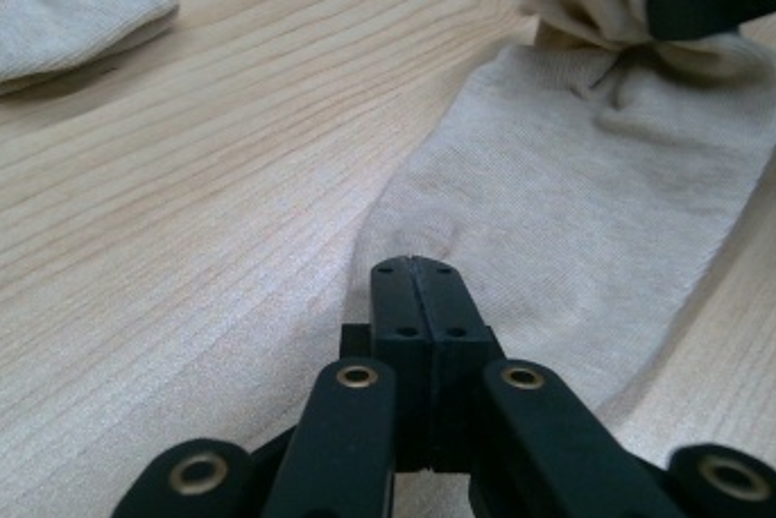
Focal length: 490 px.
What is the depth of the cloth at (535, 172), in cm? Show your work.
Real size ≈ 8.4 cm
Endpoints: (444, 120), (705, 270)
Size in the image = √((705 − 444)² + (270 − 120)²) = 301 px
Distance from the camera = focal length × real size ÷ size in the image = 490 × 8.4 ÷ 301 = 13.7 cm
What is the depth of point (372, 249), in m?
0.113
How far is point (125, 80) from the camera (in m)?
0.151
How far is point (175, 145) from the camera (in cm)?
13.9
